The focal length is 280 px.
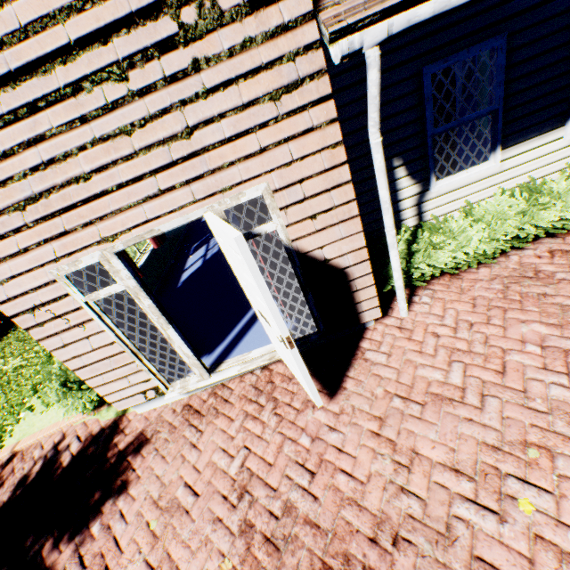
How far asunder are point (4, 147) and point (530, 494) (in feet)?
16.9

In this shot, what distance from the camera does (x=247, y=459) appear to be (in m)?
3.28

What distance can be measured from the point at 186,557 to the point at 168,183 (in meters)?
3.62

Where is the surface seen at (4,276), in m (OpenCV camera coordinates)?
(-2.97, -0.09, 3.02)

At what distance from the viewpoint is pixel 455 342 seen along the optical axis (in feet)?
11.4

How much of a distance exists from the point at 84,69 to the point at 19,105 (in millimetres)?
622

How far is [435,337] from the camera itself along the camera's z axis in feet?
11.9

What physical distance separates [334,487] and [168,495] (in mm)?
1974

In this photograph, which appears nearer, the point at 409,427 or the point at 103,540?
the point at 409,427

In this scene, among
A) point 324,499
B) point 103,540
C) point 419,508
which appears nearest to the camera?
point 419,508

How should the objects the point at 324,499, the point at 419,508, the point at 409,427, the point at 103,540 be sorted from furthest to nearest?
1. the point at 103,540
2. the point at 409,427
3. the point at 324,499
4. the point at 419,508

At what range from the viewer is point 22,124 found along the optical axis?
237 centimetres

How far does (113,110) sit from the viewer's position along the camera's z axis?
2402 millimetres

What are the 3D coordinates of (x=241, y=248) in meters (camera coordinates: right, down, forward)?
(-0.32, -0.27, 2.11)

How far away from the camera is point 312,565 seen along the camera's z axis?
7.72 feet

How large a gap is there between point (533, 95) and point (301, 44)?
141 inches

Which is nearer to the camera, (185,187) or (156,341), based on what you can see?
(185,187)

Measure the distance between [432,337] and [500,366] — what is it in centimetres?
75

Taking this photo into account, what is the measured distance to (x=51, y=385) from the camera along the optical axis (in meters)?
4.48

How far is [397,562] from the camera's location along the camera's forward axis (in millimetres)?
2189

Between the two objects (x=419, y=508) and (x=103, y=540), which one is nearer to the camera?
(x=419, y=508)

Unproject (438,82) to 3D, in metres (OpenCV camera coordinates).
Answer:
(2.10, -2.76, 3.89)

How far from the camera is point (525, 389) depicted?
2795mm
